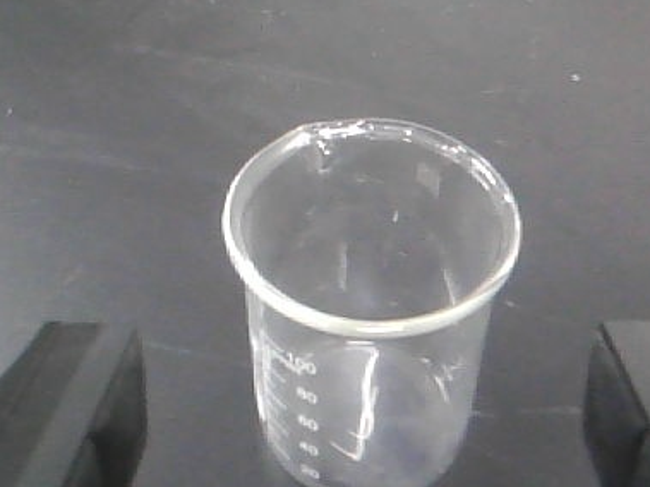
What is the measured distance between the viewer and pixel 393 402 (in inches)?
6.99

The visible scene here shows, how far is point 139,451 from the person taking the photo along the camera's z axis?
0.392 ft

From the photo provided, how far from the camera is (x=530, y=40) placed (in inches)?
13.65

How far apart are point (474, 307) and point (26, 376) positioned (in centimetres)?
8.7

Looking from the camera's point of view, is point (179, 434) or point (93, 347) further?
point (179, 434)

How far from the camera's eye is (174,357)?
0.24 metres

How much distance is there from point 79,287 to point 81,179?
0.05 m

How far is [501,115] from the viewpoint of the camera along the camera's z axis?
0.31 metres

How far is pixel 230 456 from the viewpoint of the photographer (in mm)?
220

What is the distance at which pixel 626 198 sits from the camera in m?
0.28

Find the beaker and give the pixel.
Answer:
(371,311)

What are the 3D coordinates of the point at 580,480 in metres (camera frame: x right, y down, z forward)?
(0.063, 0.058, 0.215)

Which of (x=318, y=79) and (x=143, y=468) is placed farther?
(x=318, y=79)

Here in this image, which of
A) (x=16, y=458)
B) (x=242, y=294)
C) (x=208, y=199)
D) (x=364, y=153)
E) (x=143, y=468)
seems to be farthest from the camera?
(x=208, y=199)

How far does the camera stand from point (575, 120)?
310mm

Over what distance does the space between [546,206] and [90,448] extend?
21.3 cm

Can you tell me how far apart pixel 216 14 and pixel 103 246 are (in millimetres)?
134

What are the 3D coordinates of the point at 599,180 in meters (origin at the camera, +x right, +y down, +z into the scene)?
(0.094, -0.021, 0.288)
